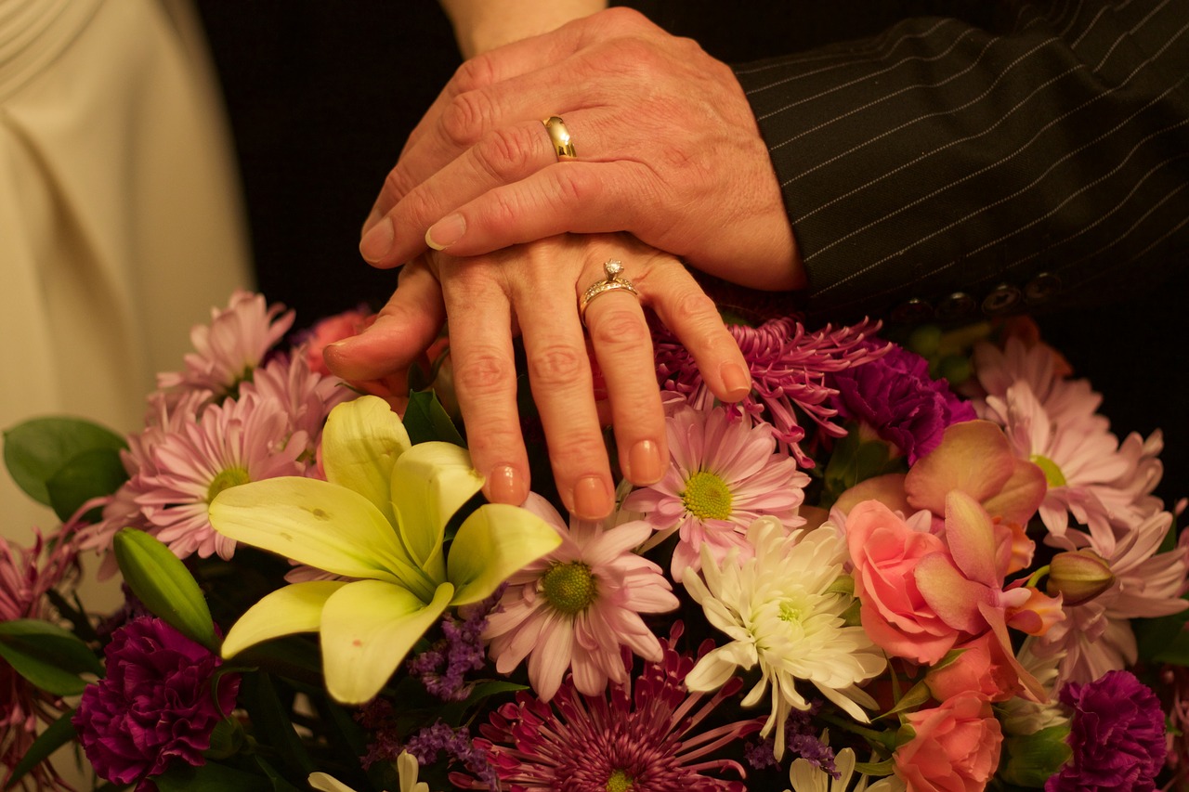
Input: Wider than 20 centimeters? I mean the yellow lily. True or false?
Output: false
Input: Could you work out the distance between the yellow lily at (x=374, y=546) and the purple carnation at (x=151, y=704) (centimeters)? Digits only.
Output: 8.7
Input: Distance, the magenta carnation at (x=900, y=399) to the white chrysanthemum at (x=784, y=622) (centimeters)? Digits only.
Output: 10.1
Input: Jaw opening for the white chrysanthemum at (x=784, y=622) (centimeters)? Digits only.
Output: 6.9
